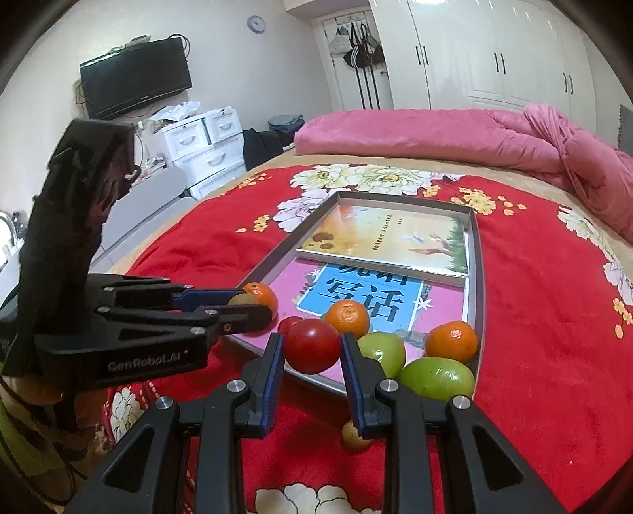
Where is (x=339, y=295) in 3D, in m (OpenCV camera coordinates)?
(0.026, 0.020, 0.246)

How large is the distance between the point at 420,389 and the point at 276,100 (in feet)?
8.815

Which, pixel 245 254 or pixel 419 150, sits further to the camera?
pixel 419 150

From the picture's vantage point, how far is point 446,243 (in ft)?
0.881

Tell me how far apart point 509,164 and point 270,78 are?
2393mm

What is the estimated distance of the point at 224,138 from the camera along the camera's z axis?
1.301 m

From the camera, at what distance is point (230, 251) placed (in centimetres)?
35.9

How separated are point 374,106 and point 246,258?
10.799ft

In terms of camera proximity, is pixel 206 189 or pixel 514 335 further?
pixel 206 189

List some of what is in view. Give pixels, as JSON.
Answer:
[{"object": "TV", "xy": [134, 83]}, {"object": "small brownish fruit", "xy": [352, 435]}, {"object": "small red tomato", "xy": [287, 324]}]

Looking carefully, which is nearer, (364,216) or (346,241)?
(346,241)

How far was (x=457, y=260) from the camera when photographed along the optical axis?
0.235m

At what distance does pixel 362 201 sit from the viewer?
0.377 m

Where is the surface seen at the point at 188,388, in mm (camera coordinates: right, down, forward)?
(-118, 106, 190)

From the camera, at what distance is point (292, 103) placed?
86.22 inches

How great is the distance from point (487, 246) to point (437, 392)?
0.235 meters

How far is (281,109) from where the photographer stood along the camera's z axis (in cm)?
210.0

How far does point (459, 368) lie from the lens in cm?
11.6
